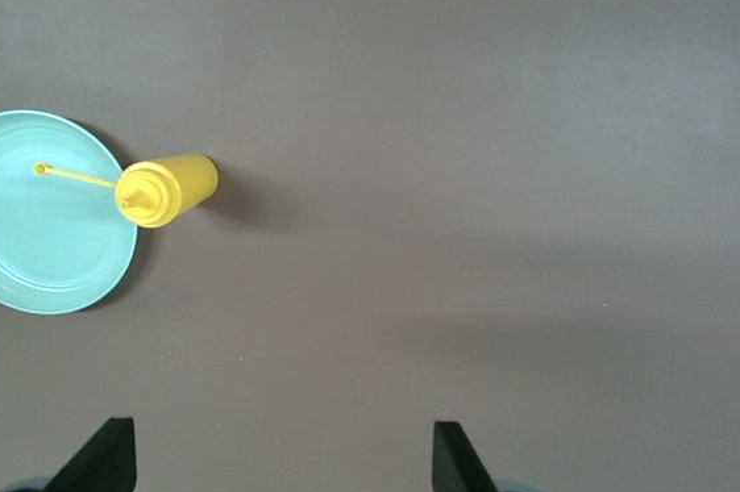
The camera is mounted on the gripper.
Before approaching the mint-green plate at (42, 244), how far must I move horizontally and vertically to be lined up? Round it. Write numbers in words.

Left by twenty-seven centimetres; up by two centimetres

How far is the mint-green plate beyond where the jaws currently end, along the gripper axis? Round it. Write numbers in words.

Thirty-five centimetres

